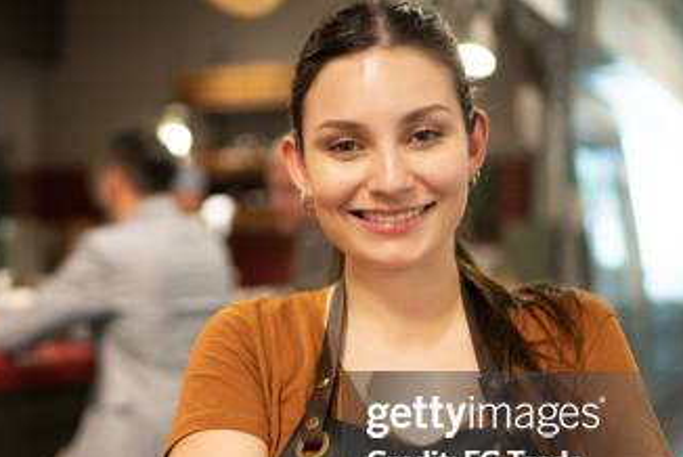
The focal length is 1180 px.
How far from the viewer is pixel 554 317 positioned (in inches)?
49.5

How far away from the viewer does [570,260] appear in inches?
143

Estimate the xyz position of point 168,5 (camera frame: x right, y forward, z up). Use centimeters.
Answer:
(-111, 758, 143)

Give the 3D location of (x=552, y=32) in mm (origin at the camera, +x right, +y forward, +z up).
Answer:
(521, 3052, 487)

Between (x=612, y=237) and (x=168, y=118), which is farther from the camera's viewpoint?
(x=168, y=118)

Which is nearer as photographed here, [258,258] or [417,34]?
[417,34]

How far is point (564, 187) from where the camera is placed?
5.05 meters

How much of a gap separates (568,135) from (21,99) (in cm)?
438

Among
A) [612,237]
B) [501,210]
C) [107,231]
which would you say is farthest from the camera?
[501,210]

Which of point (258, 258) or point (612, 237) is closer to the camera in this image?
point (612, 237)

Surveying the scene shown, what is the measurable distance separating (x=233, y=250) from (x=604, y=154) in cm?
517

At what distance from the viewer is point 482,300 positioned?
49.3 inches

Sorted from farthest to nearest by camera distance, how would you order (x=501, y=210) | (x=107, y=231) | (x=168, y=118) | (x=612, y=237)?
1. (x=168, y=118)
2. (x=501, y=210)
3. (x=107, y=231)
4. (x=612, y=237)

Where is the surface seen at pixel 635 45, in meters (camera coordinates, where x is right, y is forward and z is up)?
(0.49, 2.08, 0.31)

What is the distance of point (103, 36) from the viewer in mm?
7631

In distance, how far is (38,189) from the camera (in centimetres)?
776

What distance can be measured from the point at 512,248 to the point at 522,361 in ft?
13.8

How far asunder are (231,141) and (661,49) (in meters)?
5.48

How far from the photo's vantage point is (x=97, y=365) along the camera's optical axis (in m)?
3.05

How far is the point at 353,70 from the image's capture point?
115cm

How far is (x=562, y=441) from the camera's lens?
1136 mm

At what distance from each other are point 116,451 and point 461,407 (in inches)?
77.5

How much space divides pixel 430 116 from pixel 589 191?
4.68 feet
